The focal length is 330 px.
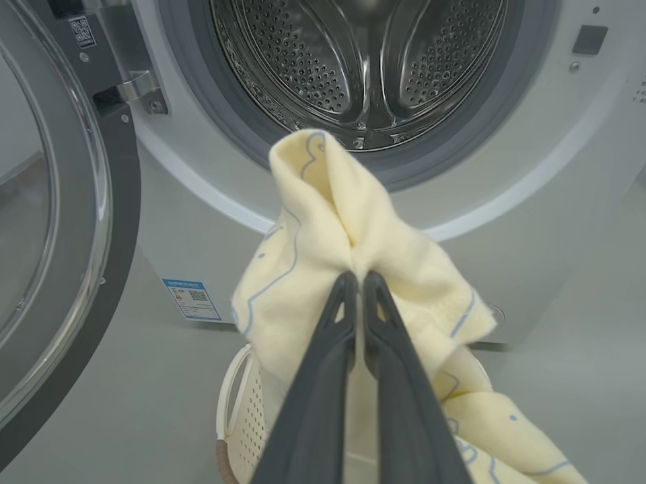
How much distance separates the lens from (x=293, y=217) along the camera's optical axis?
0.13m

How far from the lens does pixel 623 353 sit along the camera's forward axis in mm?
505

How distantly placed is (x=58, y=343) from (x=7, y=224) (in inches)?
3.96

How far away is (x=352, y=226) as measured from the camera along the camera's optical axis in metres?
0.12

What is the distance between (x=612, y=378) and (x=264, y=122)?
2.098 ft

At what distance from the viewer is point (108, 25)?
0.899 feet

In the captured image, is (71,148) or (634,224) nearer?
(71,148)

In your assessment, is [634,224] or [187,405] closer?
[187,405]

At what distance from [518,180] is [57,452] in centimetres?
69.0

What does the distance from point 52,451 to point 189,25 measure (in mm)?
580

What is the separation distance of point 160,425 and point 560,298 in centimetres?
71.5

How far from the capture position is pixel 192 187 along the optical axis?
38.8 cm

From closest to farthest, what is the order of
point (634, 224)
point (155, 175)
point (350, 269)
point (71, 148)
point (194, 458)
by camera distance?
point (350, 269) < point (71, 148) < point (155, 175) < point (194, 458) < point (634, 224)

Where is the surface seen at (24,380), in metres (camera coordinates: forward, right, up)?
(0.188, -0.159, -0.074)

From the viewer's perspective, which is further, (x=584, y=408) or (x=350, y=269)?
(x=584, y=408)

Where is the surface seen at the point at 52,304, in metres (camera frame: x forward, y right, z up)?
(0.224, -0.171, -0.040)

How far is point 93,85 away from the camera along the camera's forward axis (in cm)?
26.3

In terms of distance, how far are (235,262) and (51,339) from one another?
0.27m

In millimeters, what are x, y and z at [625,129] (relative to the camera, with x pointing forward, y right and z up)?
(256, 266, 99)

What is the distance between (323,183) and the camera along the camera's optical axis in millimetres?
131

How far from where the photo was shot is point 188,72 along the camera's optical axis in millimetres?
307

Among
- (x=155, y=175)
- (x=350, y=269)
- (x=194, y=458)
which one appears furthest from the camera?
(x=194, y=458)

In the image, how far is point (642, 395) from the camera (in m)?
0.45
